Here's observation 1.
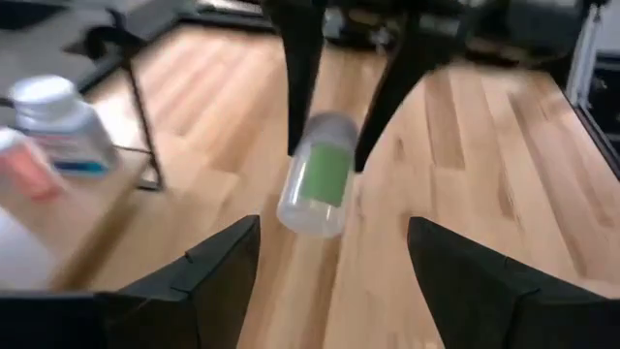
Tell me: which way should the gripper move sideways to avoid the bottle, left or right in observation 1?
right
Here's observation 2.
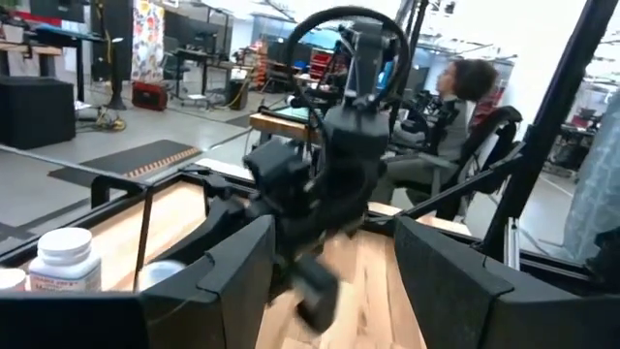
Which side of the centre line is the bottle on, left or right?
left
